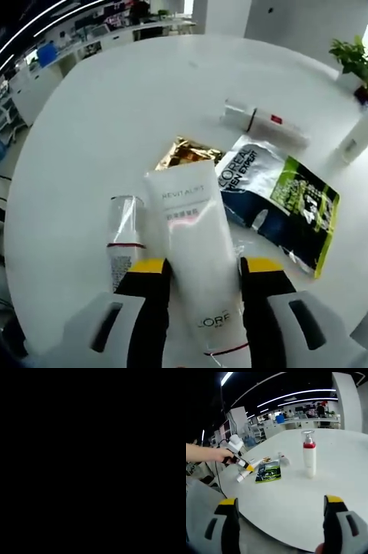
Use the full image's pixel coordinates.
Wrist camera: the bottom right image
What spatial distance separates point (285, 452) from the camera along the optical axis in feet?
1.638

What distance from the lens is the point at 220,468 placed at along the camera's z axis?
5.102ft

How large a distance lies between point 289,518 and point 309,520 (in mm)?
56

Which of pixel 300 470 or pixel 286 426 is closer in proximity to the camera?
pixel 300 470

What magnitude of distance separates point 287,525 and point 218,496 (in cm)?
33.2

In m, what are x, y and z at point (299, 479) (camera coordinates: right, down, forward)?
(0.082, 0.063, 0.281)

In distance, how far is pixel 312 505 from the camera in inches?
7.19

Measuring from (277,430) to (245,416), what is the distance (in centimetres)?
302.8

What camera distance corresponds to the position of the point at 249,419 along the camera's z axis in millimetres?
4893

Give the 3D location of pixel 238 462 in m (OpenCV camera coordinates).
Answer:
(-0.177, -0.004, 0.331)

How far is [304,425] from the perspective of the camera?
2.109 metres

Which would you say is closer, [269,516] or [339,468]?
[269,516]

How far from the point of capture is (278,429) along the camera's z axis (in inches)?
105.94

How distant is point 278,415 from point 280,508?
3.056 metres

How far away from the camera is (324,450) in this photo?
0.399 metres

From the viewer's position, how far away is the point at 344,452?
32.6 cm

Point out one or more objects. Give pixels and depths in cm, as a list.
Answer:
- table (342,485): 19.1 cm
- red collar (309,445): 21.5 cm
